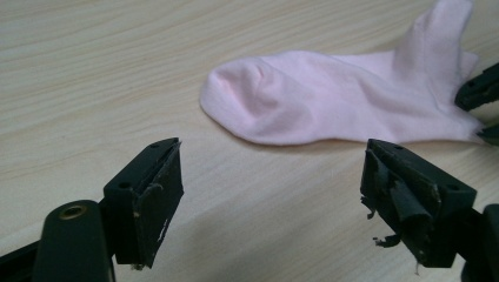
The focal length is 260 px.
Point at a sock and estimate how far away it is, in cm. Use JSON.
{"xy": [328, 100], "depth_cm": 16.2}
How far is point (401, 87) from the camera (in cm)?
16.3
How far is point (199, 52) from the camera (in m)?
0.182
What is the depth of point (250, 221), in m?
0.123
